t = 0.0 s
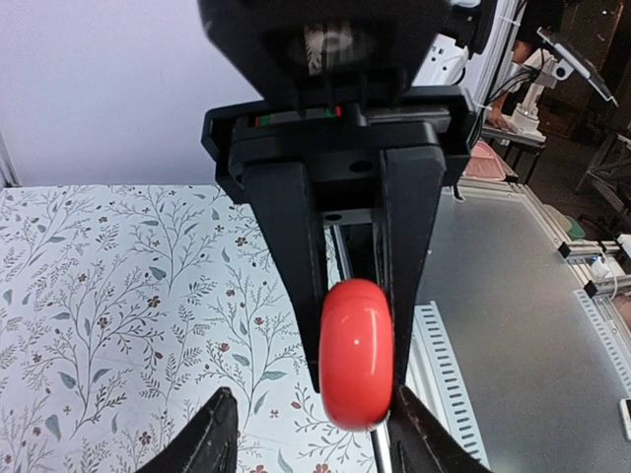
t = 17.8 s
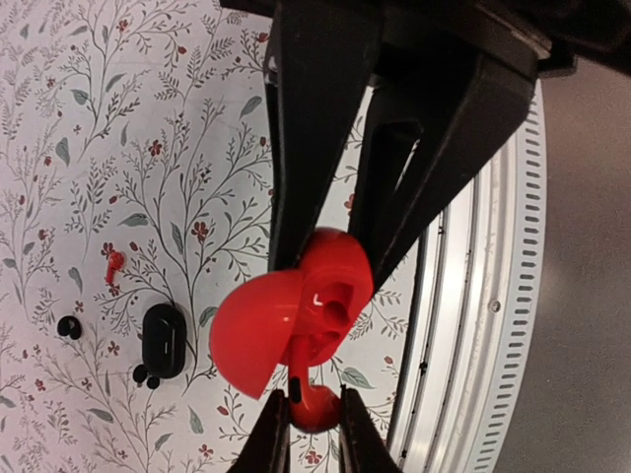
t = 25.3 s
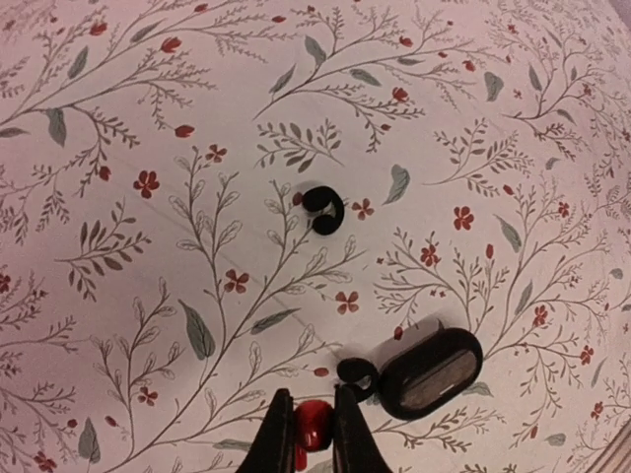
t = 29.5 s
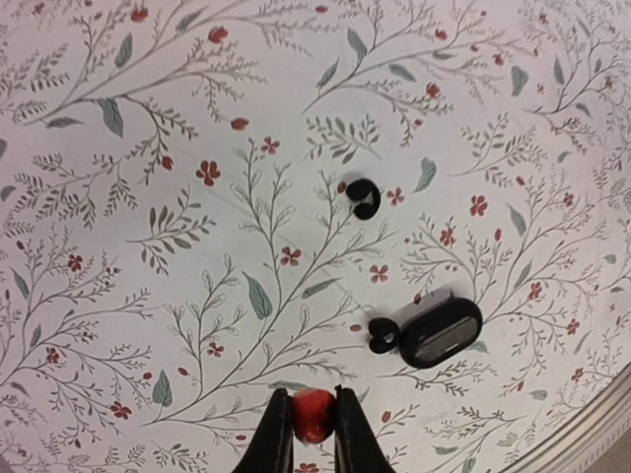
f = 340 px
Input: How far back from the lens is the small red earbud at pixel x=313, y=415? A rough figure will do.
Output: 3 inches
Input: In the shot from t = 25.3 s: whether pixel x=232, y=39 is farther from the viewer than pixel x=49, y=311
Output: Yes
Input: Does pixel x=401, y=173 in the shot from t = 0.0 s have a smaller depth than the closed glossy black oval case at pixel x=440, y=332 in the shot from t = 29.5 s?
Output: Yes
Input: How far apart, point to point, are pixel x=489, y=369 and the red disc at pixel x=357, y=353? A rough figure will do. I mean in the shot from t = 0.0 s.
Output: 16 inches
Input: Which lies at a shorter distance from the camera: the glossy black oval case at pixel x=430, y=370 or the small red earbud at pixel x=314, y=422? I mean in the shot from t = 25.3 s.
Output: The small red earbud
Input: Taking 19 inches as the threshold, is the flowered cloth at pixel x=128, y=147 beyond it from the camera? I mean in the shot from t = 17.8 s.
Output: No
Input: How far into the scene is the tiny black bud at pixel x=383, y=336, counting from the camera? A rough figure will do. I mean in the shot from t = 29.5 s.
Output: 9 inches
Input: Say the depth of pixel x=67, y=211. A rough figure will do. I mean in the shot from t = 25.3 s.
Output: 7 inches
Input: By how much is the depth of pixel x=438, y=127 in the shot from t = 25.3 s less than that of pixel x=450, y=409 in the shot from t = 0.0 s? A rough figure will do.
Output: 5 inches
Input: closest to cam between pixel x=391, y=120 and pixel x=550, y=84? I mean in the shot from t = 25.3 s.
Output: Pixel x=391, y=120
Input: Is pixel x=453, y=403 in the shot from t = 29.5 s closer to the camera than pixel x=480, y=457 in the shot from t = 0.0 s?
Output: Yes
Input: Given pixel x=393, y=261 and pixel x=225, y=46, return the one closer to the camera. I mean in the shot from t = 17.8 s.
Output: Pixel x=393, y=261
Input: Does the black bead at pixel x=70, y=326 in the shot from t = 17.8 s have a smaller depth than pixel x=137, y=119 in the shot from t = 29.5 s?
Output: No
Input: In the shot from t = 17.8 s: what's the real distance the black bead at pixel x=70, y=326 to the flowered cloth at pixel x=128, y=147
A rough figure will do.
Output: 7 inches
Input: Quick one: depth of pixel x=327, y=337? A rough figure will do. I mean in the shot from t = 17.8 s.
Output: 4 inches
